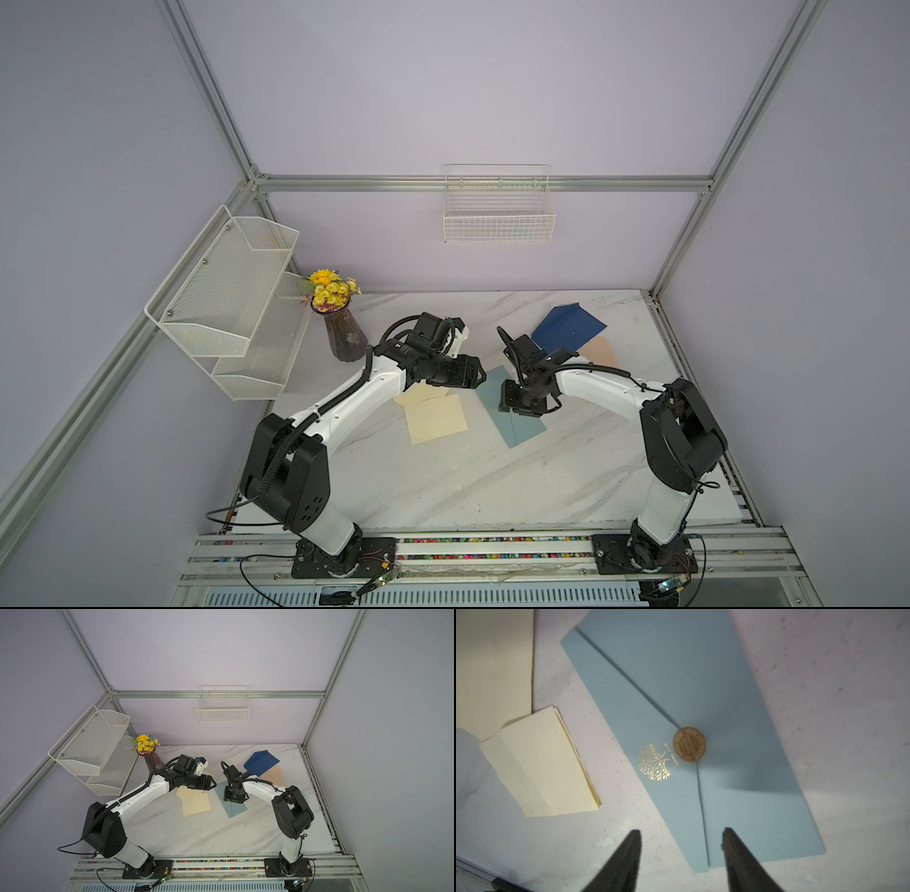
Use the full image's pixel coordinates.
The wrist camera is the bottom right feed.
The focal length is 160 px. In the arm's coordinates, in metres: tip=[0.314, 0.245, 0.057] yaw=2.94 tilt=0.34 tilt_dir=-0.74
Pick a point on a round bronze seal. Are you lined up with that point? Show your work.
Round bronze seal: at (689, 745)
Spot straight below the gripper: (696, 795)
Gap right in the image ≈ -0.005 m
Gap up in the image ≈ 0.042 m
Image right, in the arm's axes = (cos(yaw), sin(yaw)) = (cos(2.94), sin(2.94)) = (-0.980, 0.200)
Image up, in the arm's axes = (-sin(yaw), cos(yaw)) = (-0.200, -0.980)
Move = gap right * image right + gap up * image up = -0.005 * (-0.980, 0.200) + 0.042 * (-0.200, -0.980) = (-0.004, -0.042) m
Goal = tip + move = (0.314, 0.245) + (-0.004, -0.042) = (0.310, 0.203) m
Distance to move = sqrt((-0.004)^2 + (-0.042)^2) = 0.042 m
Lined up (within 0.02 m)? 0.042 >= 0.02, so no
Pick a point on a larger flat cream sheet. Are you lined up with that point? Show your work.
Larger flat cream sheet: at (493, 658)
Spot straight below the gripper: (696, 795)
Gap right in the image ≈ -0.198 m
Gap up in the image ≈ 0.108 m
Image right, in the arm's axes = (cos(yaw), sin(yaw)) = (cos(2.94), sin(2.94)) = (-0.980, 0.200)
Image up, in the arm's axes = (-sin(yaw), cos(yaw)) = (-0.200, -0.980)
Move = gap right * image right + gap up * image up = -0.198 * (-0.980, 0.200) + 0.108 * (-0.200, -0.980) = (0.172, -0.145) m
Goal = tip + move = (0.314, 0.245) + (0.172, -0.145) = (0.486, 0.100) m
Distance to move = sqrt(0.172^2 + (-0.145)^2) = 0.225 m
Lined up (within 0.02 m)? 0.225 >= 0.02, so no
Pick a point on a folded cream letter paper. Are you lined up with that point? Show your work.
Folded cream letter paper: at (539, 763)
Spot straight below the gripper: (696, 795)
Gap right in the image ≈ -0.178 m
Gap up in the image ≈ 0.007 m
Image right, in the arm's axes = (cos(yaw), sin(yaw)) = (cos(2.94), sin(2.94)) = (-0.980, 0.200)
Image up, in the arm's axes = (-sin(yaw), cos(yaw)) = (-0.200, -0.980)
Move = gap right * image right + gap up * image up = -0.178 * (-0.980, 0.200) + 0.007 * (-0.200, -0.980) = (0.173, -0.042) m
Goal = tip + move = (0.314, 0.245) + (0.173, -0.042) = (0.487, 0.203) m
Distance to move = sqrt(0.173^2 + (-0.042)^2) = 0.178 m
Lined up (within 0.02 m)? 0.178 >= 0.02, so no
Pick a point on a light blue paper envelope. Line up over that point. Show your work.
Light blue paper envelope: at (677, 682)
Spot straight below the gripper: (696, 795)
Gap right in the image ≈ -0.015 m
Gap up in the image ≈ 0.085 m
Image right, in the arm's axes = (cos(yaw), sin(yaw)) = (cos(2.94), sin(2.94)) = (-0.980, 0.200)
Image up, in the arm's axes = (-sin(yaw), cos(yaw)) = (-0.200, -0.980)
Move = gap right * image right + gap up * image up = -0.015 * (-0.980, 0.200) + 0.085 * (-0.200, -0.980) = (-0.002, -0.086) m
Goal = tip + move = (0.314, 0.245) + (-0.002, -0.086) = (0.312, 0.159) m
Distance to move = sqrt((-0.002)^2 + (-0.086)^2) = 0.086 m
Lined up to begin with (within 0.02 m)? 0.086 >= 0.02, so no
